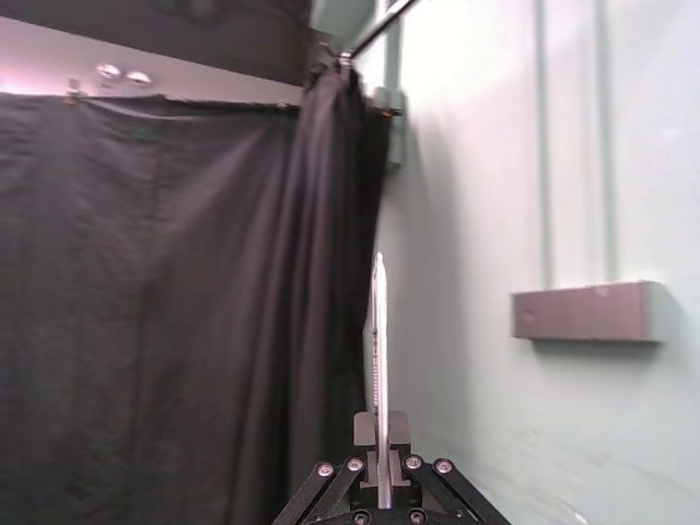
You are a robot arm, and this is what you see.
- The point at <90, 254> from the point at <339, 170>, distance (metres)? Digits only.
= 0.773
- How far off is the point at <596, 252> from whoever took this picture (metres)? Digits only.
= 0.703
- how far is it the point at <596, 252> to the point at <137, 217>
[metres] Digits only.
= 1.197
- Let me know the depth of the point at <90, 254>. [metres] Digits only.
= 1.251
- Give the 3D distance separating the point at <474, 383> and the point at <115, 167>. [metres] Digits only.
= 1.192
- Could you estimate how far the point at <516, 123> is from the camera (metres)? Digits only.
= 0.908
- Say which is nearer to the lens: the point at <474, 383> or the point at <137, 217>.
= point at <474, 383>
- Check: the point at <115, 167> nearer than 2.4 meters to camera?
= Yes.
